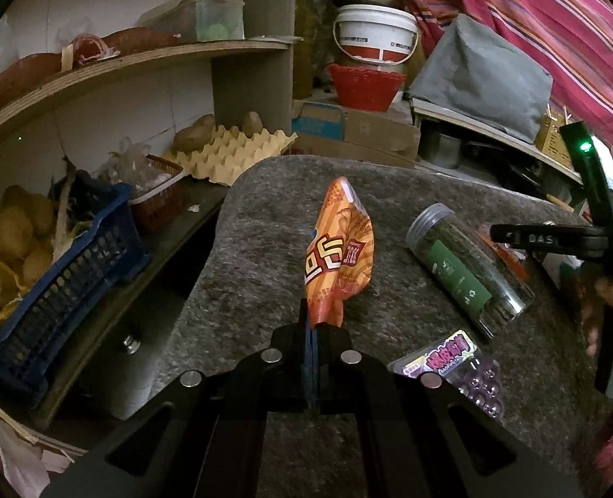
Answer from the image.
Question: Please verify whether the lens is less than 0.5 metres from the green label at pixel column 458, row 278.
Answer: yes

Question: So how far is the purple candy pack at pixel column 456, row 361 from the surface at column 316, row 206? Give it in m. Digits only.
Answer: 0.217

Question: Would the orange snack bag at pixel column 339, row 253 be farther from the viewpoint than the grey felt worktop at pixel column 393, row 195?
Answer: no

Question: Which is the more faraway one, the purple candy pack at pixel column 456, row 361 or the surface at column 368, row 371?
Answer: purple candy pack at pixel column 456, row 361

Question: The surface at column 130, row 343 — depth? Give it in m. Digits only.
Answer: 0.393

Question: Estimate how far the orange snack bag at pixel column 339, row 253 lies from the green label at pixel column 458, row 278 in the physical scene. Give it in m. Digits only.
Answer: 0.134

Question: Please compare the surface at column 139, row 247 and the surface at column 162, row 115 and say which is nearer to the camera.
Answer: surface at column 139, row 247

Question: How far away from the viewer does the surface at column 276, row 388 sit? Give it in m. Digits only.
Answer: 0.071

